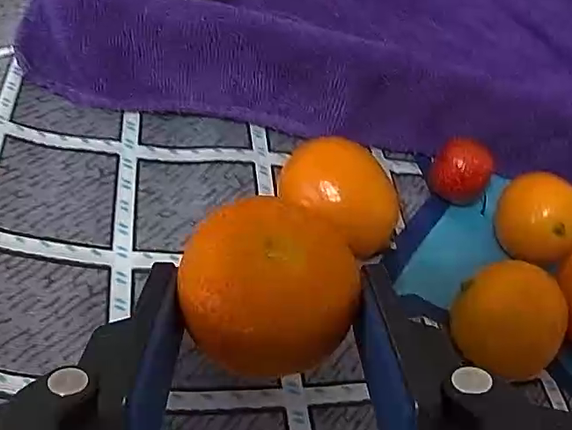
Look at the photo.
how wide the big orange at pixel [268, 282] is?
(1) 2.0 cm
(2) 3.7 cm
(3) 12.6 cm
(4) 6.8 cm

2

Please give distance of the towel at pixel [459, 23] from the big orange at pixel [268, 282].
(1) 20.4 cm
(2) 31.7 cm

1

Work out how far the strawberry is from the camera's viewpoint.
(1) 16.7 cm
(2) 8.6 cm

1

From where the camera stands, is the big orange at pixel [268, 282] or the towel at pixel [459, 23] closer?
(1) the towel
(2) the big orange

2

